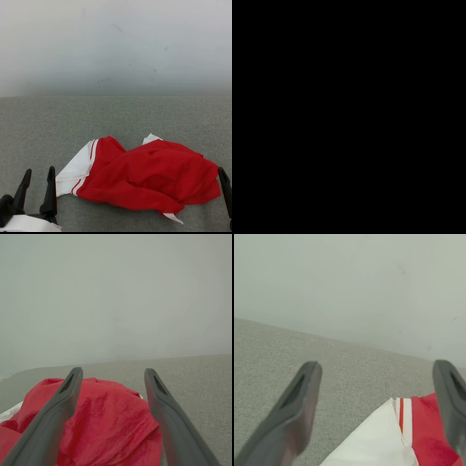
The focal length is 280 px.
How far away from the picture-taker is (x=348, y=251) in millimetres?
599

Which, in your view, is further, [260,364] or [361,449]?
[260,364]

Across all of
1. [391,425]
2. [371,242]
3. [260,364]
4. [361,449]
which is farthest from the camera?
[371,242]

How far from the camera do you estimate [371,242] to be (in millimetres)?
589

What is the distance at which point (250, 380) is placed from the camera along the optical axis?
11.49 inches

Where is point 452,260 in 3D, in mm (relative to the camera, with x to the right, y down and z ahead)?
(228, -199, 607)

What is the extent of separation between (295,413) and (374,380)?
261 millimetres

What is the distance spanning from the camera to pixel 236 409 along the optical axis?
0.836ft

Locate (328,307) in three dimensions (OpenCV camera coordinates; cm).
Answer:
(-5.0, -9.9, 66.4)

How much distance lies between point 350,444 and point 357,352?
7.36 inches

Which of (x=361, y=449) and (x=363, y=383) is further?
(x=363, y=383)

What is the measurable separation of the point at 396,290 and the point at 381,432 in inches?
17.77

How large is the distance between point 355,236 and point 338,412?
16.91 inches

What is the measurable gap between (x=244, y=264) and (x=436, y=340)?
0.486 m

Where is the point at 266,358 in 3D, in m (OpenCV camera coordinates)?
(-0.095, 0.009, 0.332)

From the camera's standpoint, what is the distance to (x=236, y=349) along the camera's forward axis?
0.338 meters

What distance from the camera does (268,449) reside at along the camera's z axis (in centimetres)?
7.3

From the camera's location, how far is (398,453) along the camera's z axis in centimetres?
23.5

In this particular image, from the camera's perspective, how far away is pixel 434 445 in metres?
0.249

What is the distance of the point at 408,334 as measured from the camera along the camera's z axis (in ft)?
2.306

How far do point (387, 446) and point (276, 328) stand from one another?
0.260 metres

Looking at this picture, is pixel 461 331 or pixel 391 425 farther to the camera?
pixel 461 331

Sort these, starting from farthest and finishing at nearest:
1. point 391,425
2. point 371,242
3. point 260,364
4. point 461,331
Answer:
point 461,331, point 371,242, point 260,364, point 391,425
